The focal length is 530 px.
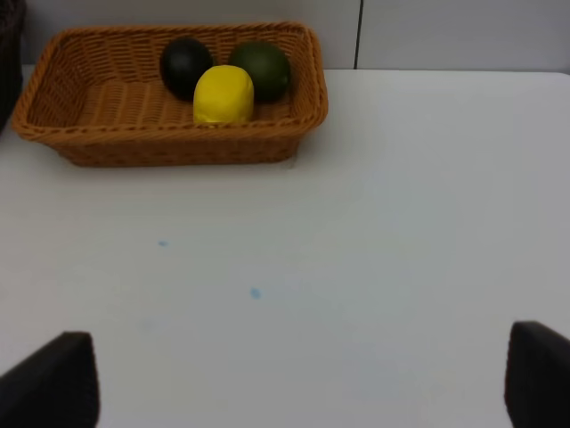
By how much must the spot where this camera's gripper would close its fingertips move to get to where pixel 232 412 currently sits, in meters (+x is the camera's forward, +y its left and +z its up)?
(0.251, 0.041, -0.103)

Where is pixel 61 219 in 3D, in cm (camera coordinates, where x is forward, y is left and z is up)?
(49.7, 20.6, -0.2)

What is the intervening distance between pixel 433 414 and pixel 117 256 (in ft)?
0.930

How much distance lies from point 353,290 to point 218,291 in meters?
0.110

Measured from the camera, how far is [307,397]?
0.377 meters

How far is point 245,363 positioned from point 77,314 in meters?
0.142

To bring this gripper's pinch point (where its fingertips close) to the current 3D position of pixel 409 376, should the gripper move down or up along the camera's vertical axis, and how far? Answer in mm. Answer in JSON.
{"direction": "down", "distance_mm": 83}

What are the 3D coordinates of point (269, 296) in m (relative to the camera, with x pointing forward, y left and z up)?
(0.436, 0.013, -0.064)

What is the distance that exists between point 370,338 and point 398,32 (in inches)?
15.08

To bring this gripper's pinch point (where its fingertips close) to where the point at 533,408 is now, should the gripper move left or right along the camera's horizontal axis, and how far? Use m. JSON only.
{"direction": "right", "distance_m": 0.045}

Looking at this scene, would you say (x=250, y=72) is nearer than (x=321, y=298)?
No

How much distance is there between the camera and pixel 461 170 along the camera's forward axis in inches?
21.22

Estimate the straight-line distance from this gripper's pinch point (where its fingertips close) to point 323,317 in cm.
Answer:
30.7

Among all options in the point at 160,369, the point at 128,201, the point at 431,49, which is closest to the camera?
the point at 160,369

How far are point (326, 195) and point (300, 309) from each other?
0.434ft

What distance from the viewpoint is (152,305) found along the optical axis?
43.1cm

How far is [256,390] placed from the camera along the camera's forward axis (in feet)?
1.249

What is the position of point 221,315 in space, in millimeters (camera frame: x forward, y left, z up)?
(424, 50, -77)

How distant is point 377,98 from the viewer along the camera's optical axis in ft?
2.048

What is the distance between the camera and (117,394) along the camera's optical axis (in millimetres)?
381

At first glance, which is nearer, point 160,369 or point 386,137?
point 160,369

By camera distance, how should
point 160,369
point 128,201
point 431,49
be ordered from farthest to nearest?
point 431,49 > point 128,201 > point 160,369

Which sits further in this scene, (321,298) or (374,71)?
(374,71)

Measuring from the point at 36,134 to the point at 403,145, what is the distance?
35.5 cm

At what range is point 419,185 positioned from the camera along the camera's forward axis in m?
0.524

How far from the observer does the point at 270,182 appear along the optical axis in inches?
20.84

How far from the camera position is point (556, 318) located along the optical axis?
1.377ft
